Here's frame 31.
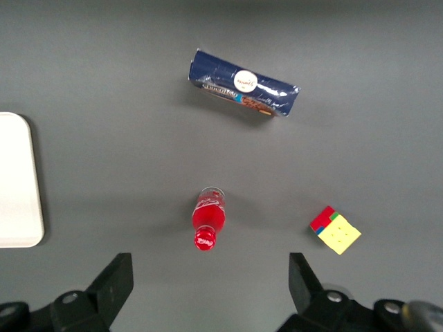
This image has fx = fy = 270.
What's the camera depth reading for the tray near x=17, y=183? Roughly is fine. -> 516 mm or so.
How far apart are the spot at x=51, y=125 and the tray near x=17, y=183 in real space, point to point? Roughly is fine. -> 134 mm
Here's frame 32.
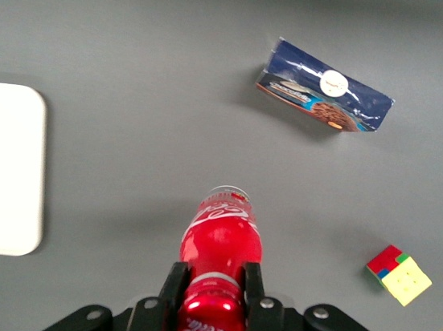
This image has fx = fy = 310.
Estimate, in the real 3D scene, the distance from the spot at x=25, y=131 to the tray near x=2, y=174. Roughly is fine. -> Looks like 79 mm.
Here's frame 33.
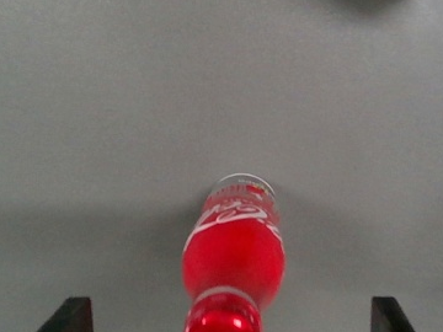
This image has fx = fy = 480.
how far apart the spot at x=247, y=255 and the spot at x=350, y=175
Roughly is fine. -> Close to 153 mm.
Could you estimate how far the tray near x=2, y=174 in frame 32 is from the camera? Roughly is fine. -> Looks like 493 mm.
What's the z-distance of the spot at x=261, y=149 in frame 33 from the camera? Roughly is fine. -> Looks like 341 mm.
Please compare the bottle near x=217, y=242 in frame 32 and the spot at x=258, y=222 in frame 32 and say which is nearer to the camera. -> The bottle near x=217, y=242 in frame 32 is in front.
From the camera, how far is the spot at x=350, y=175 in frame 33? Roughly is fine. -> I'd say 339 mm.
